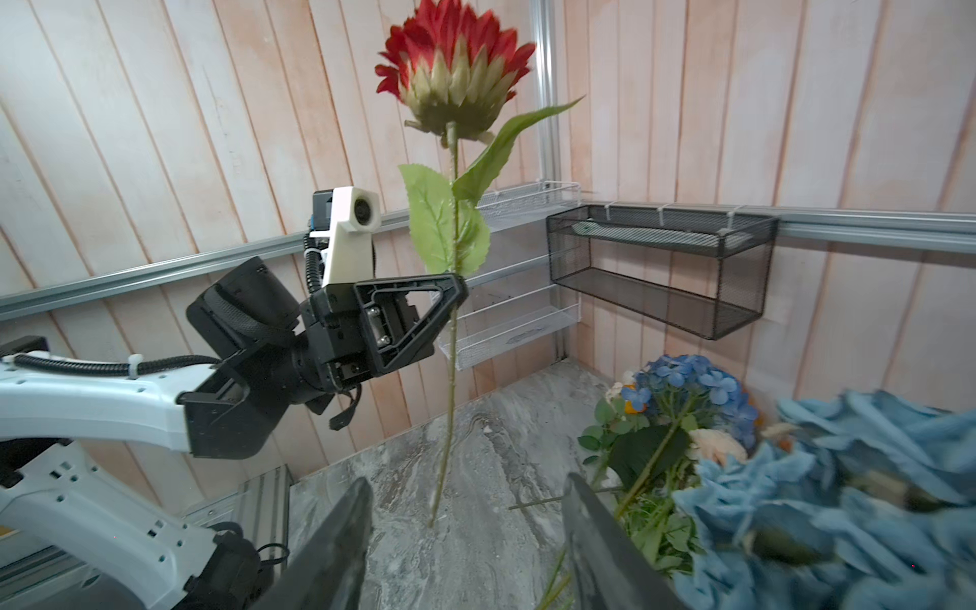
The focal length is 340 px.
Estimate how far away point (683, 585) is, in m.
0.176
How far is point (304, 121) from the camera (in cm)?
60.1
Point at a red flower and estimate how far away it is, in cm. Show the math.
Pixel: (459, 60)
Edges: (390, 33), (506, 101)
Size in pixels = √((506 − 390)² + (101 − 33)²) = 134 px
True size ≈ 7.8 cm
Depth = focal length × true size / size in pixels = 340 × 7.8 / 134 = 19.8 cm
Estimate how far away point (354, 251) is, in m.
0.274
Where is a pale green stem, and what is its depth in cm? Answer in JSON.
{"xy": [452, 125], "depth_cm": 21.7}
